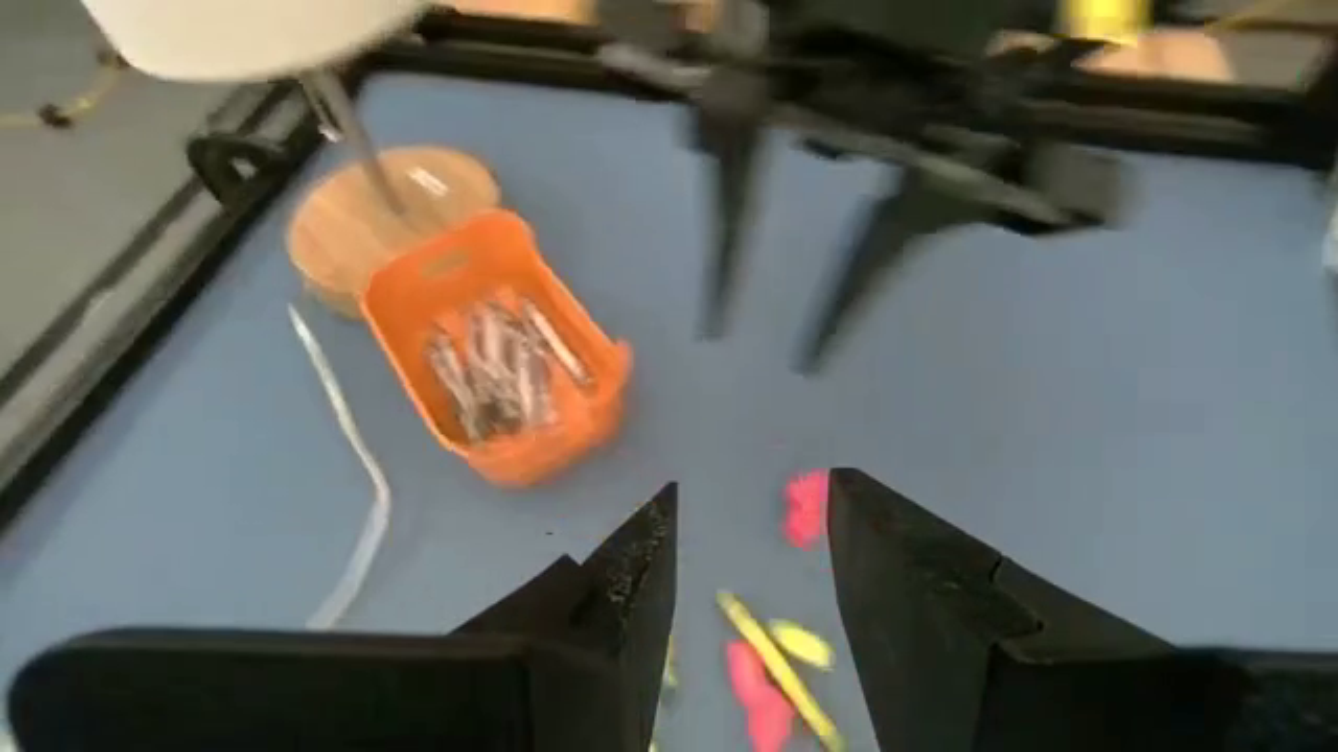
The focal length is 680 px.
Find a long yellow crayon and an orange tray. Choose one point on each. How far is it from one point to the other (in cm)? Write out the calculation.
Long yellow crayon: at (736, 613), depth ≈ 31.8 cm
Orange tray: at (475, 264), depth ≈ 41.0 cm
Offset in the image plane ≈ 23.5 cm
Depth offset = 41.0 - 31.8 = 9.2 cm
Straight-line distance = sqrt(offset in the image plane^2 + depth offset^2) = sqrt(23.5^2 + 9.2^2) = 25.2 cm
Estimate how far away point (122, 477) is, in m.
0.378
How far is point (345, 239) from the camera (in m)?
0.437
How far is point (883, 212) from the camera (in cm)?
22.5
